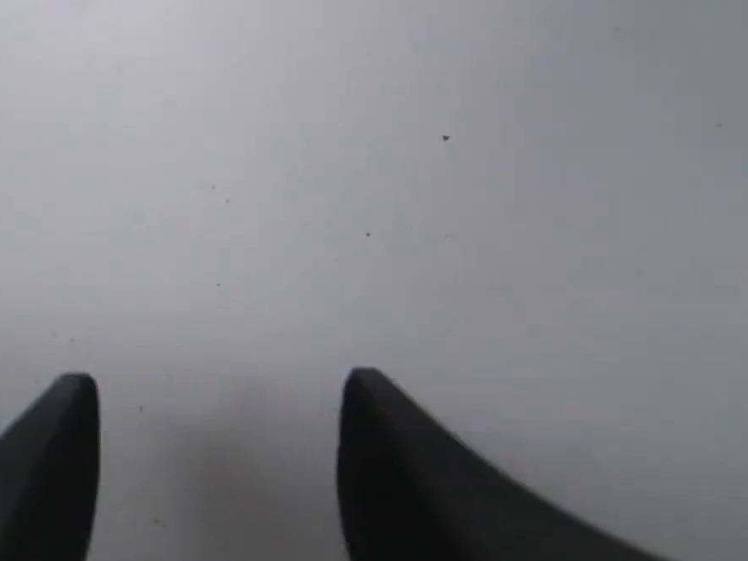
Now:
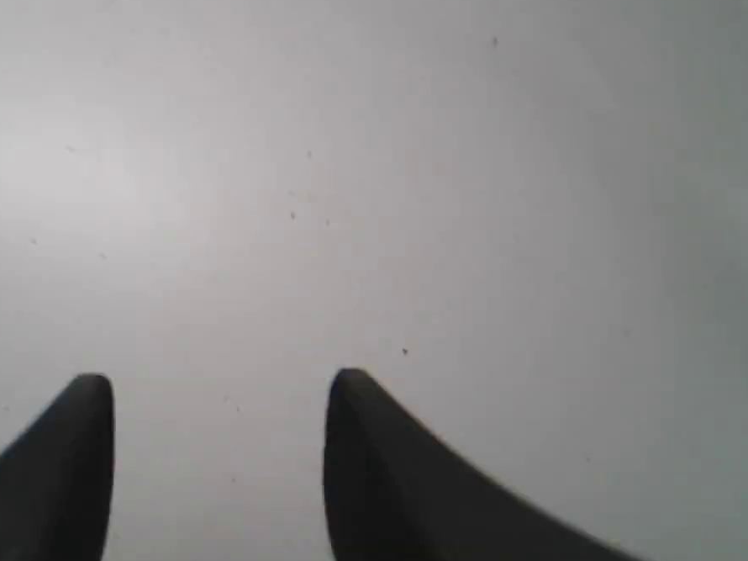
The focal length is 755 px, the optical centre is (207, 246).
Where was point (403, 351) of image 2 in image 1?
[443, 147]
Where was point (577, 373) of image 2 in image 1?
[649, 182]
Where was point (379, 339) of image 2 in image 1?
[415, 131]
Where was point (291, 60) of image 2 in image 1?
out of view
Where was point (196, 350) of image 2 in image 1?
[182, 136]
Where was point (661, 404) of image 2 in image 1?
[738, 222]
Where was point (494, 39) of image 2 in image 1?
out of view
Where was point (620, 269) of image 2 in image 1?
[725, 54]
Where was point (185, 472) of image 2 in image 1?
[164, 284]
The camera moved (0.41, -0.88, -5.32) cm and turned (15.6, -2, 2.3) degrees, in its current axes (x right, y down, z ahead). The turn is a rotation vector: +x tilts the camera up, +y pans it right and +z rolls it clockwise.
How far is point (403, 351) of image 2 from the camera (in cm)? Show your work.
Match in image 1: (443, 147)
Lens distortion: small
Without the rotation = (443, 147) rotated by (-15.6, 2, -2.3) degrees = (472, 344)
Shift in x = 472 - 403 = 69 px
Pixels from centre = 472 - 207 = 265 px
Depth = (focal length × move right - pixels from centre × move ahead) / shift = (755 × 0.41 - 265 × (-5.32)) / 69 = (309.55 - (-1409.8)) / 69 = 1719.35 / 69 = 24.9 cm
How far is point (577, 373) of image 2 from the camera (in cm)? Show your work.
Match in image 1: (649, 182)
Lens distortion: small
Without the rotation = (649, 182) rotated by (-15.6, 2, -2.3) degrees = (692, 371)
Shift in x = 692 - 577 = 115 px
Pixels from centre = 692 - 207 = 485 px
Depth = (focal length × move right - pixels from centre × move ahead) / shift = (755 × 0.41 - 485 × (-5.32)) / 115 = (309.55 - (-2580.2)) / 115 = 2889.75 / 115 = 25.1 cm
